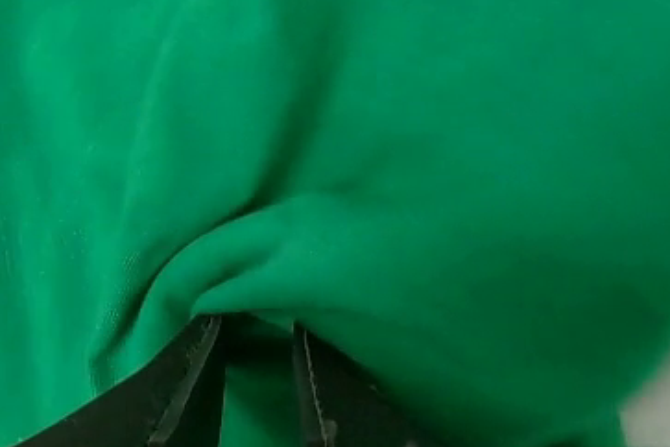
[request] Please say distance from gripper finger tip until the green cloth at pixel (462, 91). A rough figure will do.
[reply] 66mm
